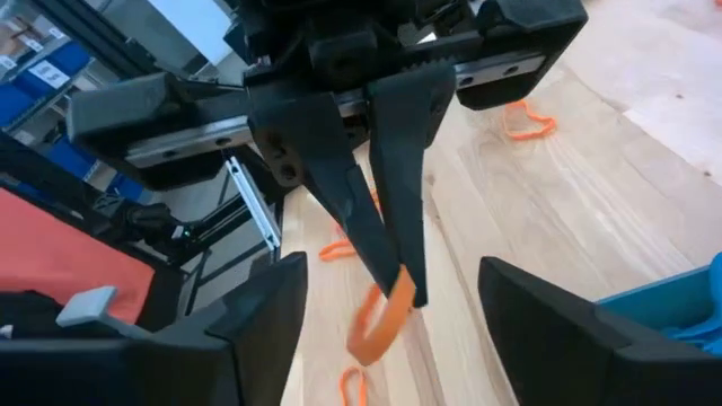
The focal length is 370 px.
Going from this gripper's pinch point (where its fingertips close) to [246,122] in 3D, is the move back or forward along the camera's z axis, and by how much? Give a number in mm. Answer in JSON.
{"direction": "forward", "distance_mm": 27}

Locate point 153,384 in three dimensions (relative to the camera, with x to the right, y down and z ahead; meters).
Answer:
(-0.022, 0.019, 0.038)

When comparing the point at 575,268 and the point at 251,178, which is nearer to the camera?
the point at 575,268

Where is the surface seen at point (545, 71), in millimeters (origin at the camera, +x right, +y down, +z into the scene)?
(80, -58, 157)

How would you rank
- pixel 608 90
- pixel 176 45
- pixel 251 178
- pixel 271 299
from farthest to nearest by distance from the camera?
pixel 176 45, pixel 251 178, pixel 608 90, pixel 271 299

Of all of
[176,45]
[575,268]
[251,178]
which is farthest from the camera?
[176,45]

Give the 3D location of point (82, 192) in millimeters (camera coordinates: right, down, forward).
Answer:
(-431, -20, 560)

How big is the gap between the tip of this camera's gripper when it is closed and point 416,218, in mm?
23

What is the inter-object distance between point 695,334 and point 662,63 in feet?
0.879

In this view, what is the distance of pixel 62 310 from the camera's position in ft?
3.641

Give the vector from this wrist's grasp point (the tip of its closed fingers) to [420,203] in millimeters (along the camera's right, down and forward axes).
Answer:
(10, -19, 16)

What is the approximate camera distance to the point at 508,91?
0.174 metres

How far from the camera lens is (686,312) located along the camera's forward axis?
0.188 m

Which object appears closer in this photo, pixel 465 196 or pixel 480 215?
pixel 480 215

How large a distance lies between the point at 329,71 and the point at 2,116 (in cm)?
385.6

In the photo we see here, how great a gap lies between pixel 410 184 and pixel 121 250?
8.489ft

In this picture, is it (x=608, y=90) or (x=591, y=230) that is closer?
(x=591, y=230)

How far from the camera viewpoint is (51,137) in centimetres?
303.9

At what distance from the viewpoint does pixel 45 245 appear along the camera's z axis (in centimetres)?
183.7

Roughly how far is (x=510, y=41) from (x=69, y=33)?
1.642ft

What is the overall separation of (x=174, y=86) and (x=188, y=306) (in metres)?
2.460

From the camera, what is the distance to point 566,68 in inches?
15.76

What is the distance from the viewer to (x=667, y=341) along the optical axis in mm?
62

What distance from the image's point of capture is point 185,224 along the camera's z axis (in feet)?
2.272

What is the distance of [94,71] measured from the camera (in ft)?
11.164

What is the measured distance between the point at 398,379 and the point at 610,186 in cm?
23.5

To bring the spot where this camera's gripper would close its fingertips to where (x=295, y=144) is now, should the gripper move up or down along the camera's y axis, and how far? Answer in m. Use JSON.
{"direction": "up", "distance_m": 0.039}
